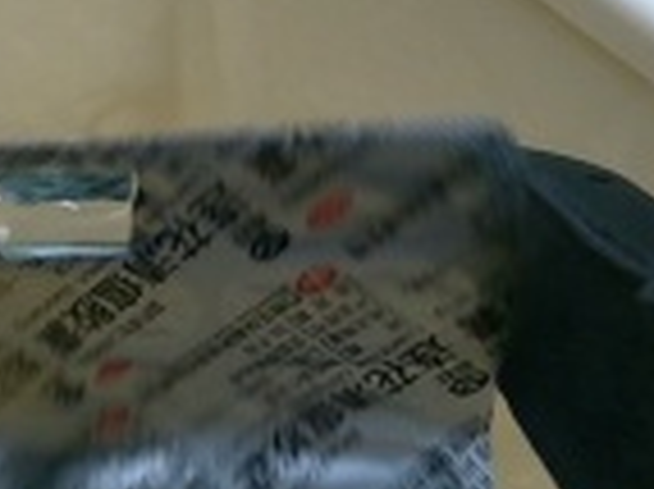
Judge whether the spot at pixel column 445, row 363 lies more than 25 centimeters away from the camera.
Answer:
No
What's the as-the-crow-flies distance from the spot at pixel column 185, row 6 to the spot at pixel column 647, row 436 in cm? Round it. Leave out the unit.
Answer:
14
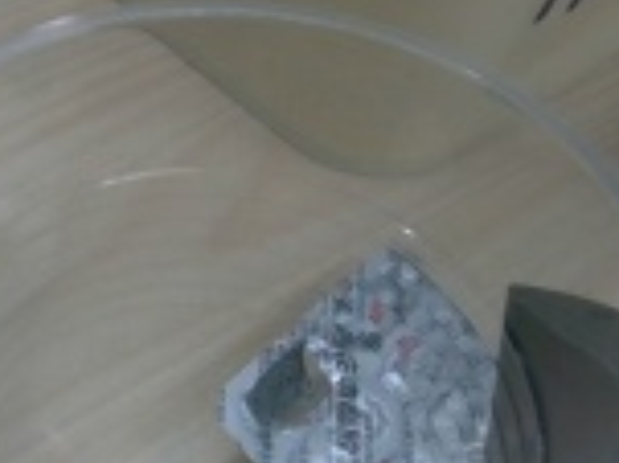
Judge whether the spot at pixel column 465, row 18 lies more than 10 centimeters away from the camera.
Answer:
Yes
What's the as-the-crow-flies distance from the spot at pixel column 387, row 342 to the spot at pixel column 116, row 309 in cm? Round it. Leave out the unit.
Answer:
5
